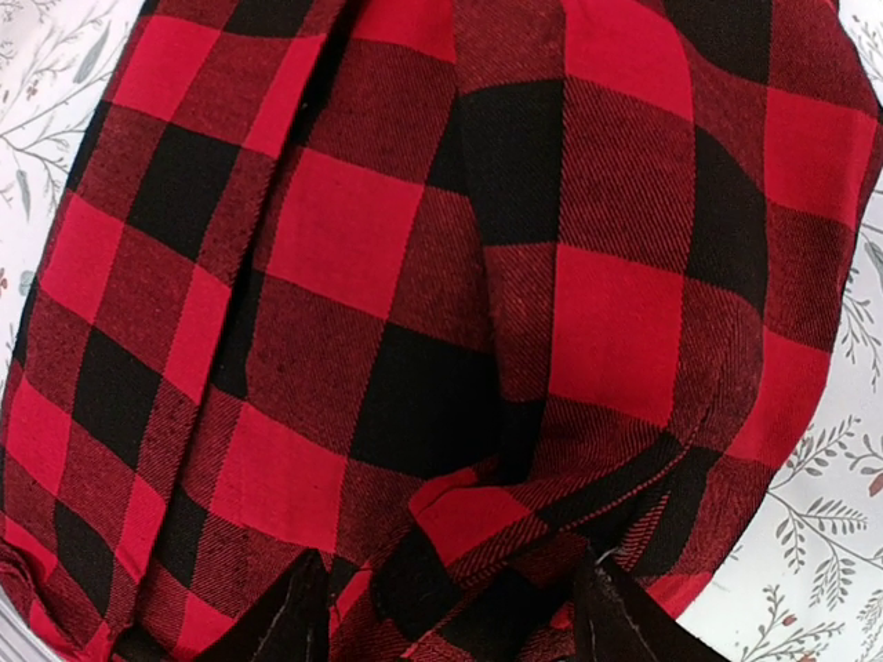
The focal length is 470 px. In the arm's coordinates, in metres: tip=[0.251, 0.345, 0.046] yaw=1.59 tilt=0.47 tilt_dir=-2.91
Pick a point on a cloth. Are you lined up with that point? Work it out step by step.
Cloth: at (574, 293)
Going straight down, the gripper lands at: (450, 569)
Offset right in the picture ≈ 0.028 m
Offset up in the picture ≈ 0.059 m
Picture right, in the arm's axes = (cos(yaw), sin(yaw)) = (cos(1.59), sin(1.59)) = (-0.019, 1.000)
Picture up, in the arm's axes = (-sin(yaw), cos(yaw)) = (-1.000, -0.019)
Move = offset right · picture right + offset up · picture up = 0.028 · (-0.019, 1.000) + 0.059 · (-1.000, -0.019) = (-0.060, 0.027) m
New position = tip + move = (0.251, 0.345) + (-0.060, 0.027) = (0.191, 0.372) m
Distance to move = √((-0.060)² + 0.027²) = 0.066 m
Lined up (within 0.02 m)? 0.066 ≥ 0.02, so no
